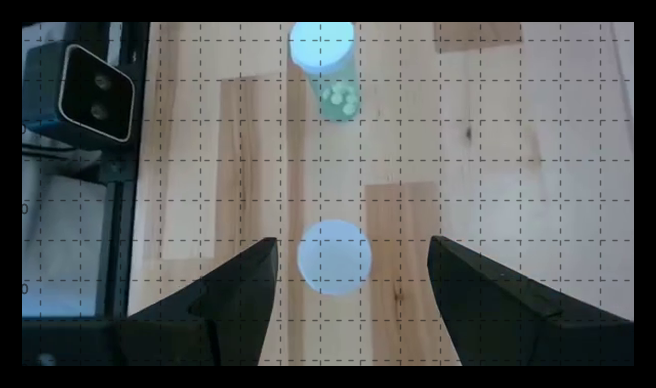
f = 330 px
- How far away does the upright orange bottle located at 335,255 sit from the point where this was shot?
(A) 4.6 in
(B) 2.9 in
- (A)
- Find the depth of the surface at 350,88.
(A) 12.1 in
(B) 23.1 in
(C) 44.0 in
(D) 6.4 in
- (D)
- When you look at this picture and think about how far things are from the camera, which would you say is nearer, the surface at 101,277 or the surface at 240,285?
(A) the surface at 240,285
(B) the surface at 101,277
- (A)
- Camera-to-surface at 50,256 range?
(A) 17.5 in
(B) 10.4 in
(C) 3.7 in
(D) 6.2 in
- (A)
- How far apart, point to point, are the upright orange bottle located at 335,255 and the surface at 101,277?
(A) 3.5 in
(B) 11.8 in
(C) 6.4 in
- (C)
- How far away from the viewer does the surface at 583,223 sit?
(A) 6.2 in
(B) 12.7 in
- (A)
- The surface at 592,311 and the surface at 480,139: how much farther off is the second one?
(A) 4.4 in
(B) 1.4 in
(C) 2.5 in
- (A)
